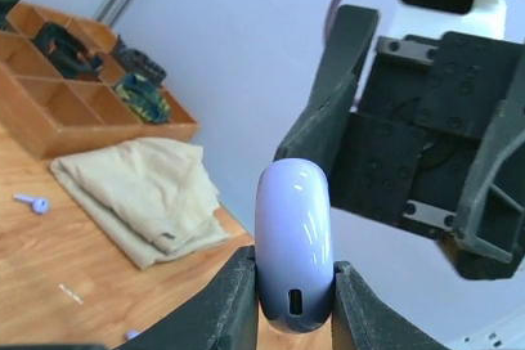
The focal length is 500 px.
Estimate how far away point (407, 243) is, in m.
0.849
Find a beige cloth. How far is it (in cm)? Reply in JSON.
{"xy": [148, 189], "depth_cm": 63.7}
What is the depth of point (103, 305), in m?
0.480
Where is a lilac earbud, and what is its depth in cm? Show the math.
Location: (294, 232)
Opposite edges: (294, 158), (294, 332)
Size in pixels = 332 − 158 = 174 px
Physical size ≈ 4.5 cm
Distance = focal length × physical size ÷ size in pixels = 500 × 4.5 ÷ 174 = 12.9 cm
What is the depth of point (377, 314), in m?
0.098
